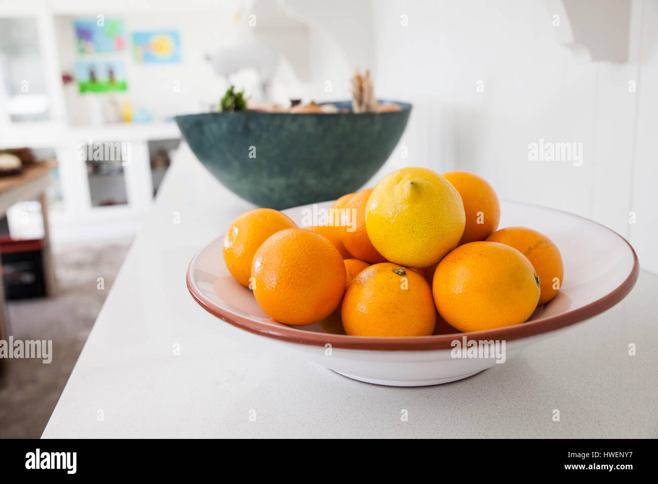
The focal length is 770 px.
**Question:** How wide does the hand have to open to take the orange @ [486, 286]?
A. 7.9 cm B. 17.2 cm C. 1.6 cm D. 3.6 cm
**Answer:** A. 7.9 cm

**Question:** Test: the yellow lemon width greater than 17 cm?
A. No B. Yes
**Answer:** A. No

**Question:** Tell which is farther away: the teal ceramic bowl @ [292, 152] or the yellow lemon.
A. the teal ceramic bowl B. the yellow lemon
**Answer:** A. the teal ceramic bowl

**Question:** If you measured straight from the teal ceramic bowl @ [292, 152] to the orange @ [486, 286] with a ruler, what would you get?
A. 24.6 cm B. 52.4 cm C. 11.6 cm D. 5.5 cm
**Answer:** B. 52.4 cm

